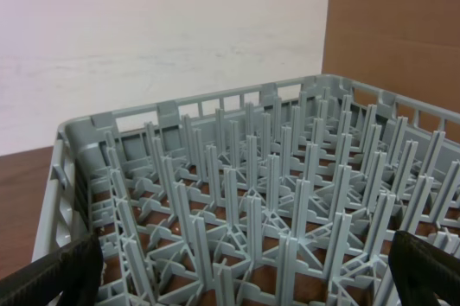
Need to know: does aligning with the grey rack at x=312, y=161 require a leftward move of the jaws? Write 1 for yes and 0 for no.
0
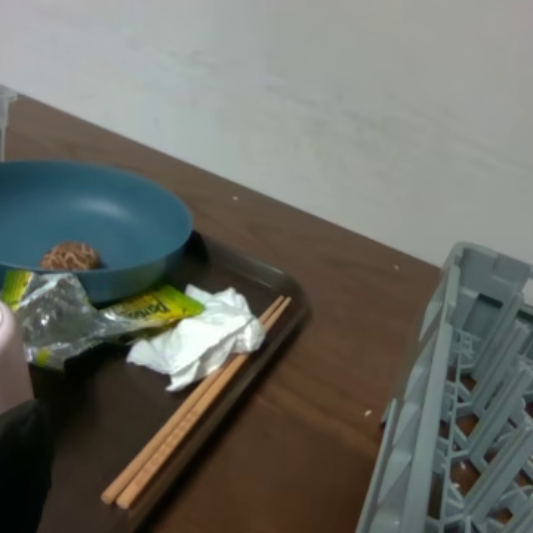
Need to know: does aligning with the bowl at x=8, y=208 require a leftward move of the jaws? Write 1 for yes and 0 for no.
1
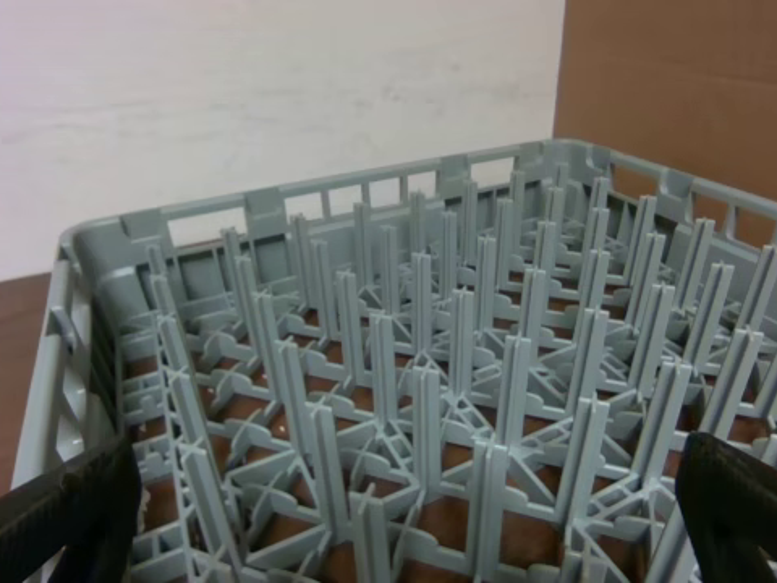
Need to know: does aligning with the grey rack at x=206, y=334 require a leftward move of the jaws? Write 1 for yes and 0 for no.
1
